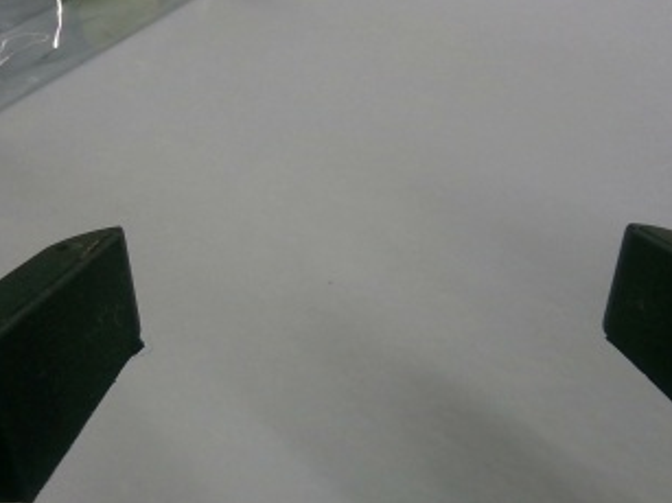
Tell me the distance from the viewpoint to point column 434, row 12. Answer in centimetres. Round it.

Point column 434, row 12 sits about 28 centimetres away.

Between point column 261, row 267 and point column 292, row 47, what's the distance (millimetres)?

roughly 161 millimetres

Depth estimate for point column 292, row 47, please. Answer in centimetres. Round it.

Depth: 28 centimetres.

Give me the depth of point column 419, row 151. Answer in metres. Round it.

Approximately 0.21 metres.

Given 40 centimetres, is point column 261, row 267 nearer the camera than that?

Yes

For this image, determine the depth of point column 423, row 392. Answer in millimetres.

It's 145 millimetres away.

